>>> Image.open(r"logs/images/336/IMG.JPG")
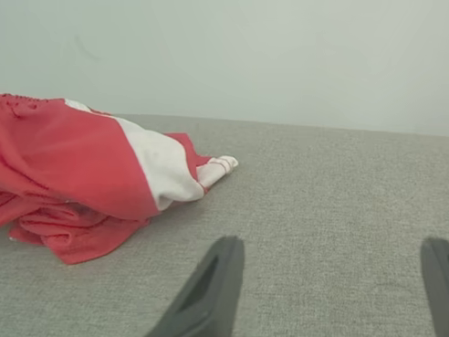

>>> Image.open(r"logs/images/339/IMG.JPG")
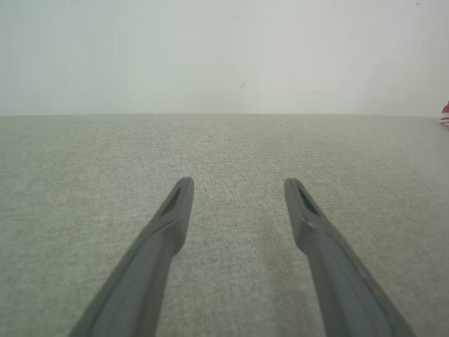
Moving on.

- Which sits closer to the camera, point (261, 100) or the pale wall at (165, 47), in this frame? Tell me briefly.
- Going with the pale wall at (165, 47).
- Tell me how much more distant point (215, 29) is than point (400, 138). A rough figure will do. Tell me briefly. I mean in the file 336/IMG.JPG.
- Around 21 cm, I think.
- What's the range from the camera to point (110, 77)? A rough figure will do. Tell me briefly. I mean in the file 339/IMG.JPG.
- Estimated at 41 cm.
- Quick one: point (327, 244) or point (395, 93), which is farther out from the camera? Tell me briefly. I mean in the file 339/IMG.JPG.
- point (395, 93)
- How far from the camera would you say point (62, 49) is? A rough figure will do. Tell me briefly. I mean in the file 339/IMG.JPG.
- 37 cm, roughly.
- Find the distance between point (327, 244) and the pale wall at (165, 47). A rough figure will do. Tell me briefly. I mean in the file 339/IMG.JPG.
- roughly 43 cm
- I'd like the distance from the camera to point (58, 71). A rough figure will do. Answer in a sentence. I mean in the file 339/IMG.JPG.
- I'd estimate 38 cm.
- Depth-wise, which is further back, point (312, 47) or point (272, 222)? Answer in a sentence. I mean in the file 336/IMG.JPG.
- The more distant is point (312, 47).
